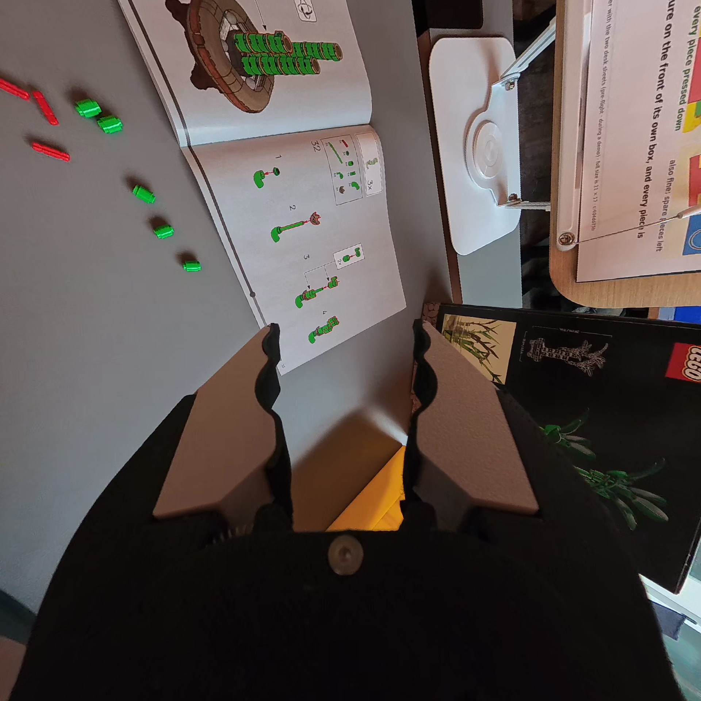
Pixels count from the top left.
Which is further into the scene, pixel (120,24) or pixel (394,116)?
pixel (394,116)
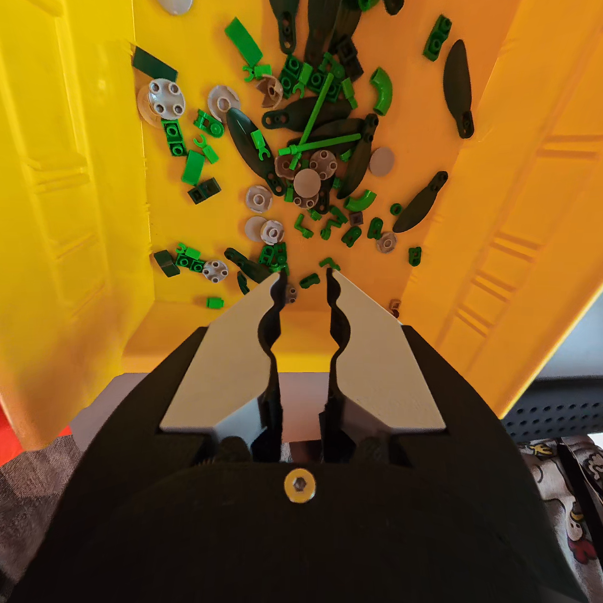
Which is further into the scene, pixel (379,73) or pixel (398,551)?
pixel (379,73)
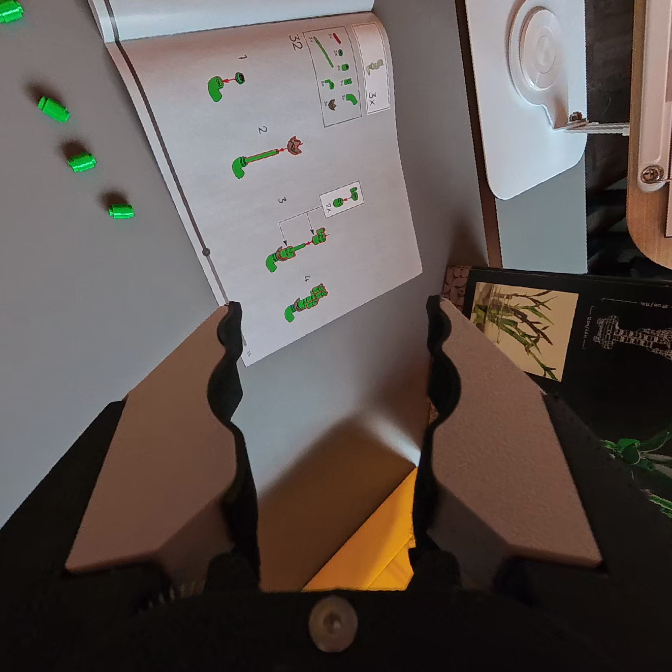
Which is further into the scene, pixel (402,578) or pixel (441,670)?
pixel (402,578)
